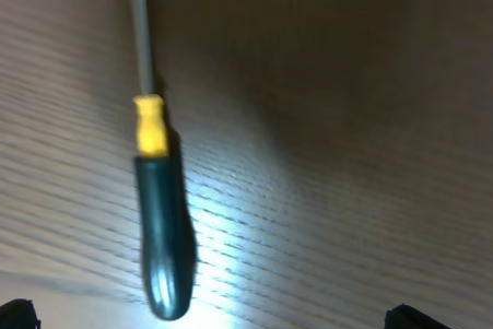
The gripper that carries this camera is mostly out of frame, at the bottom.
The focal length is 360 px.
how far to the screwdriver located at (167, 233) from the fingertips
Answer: Something like 61 millimetres.
